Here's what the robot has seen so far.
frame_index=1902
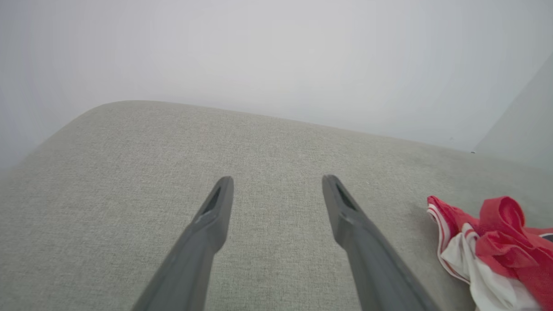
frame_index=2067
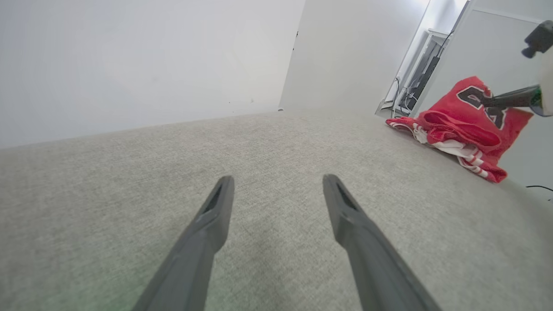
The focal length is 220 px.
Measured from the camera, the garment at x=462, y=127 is 32.4 centimeters away.
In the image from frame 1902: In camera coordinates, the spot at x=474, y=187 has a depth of 33.2 centimeters.
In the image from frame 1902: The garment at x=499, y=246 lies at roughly 17.9 centimeters from the camera.
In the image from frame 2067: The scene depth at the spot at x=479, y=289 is 13.4 centimeters.
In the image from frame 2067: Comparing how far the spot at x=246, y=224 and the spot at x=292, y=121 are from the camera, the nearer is the spot at x=246, y=224.
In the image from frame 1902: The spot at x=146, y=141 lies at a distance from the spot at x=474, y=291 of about 39.8 centimeters.
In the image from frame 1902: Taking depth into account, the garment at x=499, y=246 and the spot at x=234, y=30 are 52.3 centimeters apart.
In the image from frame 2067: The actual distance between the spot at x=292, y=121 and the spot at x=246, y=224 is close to 19.3 centimeters.
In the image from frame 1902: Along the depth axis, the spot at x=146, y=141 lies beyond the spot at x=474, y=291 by 13.3 centimeters.
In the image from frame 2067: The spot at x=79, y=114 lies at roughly 30.0 centimeters from the camera.
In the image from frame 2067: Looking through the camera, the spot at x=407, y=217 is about 17.5 centimeters away.
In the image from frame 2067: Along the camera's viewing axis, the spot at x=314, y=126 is 30.4 centimeters out.
